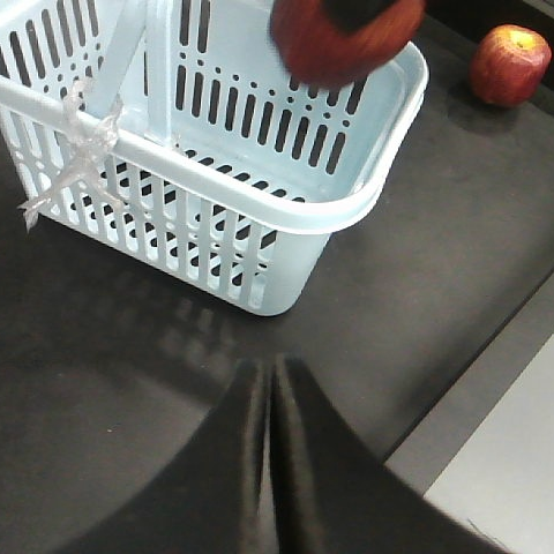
gripper opening for the apple located at x=509, y=62 = 7.0 centimetres
the basket located at x=238, y=164 distance from the apple located at x=509, y=62 = 29.6 centimetres
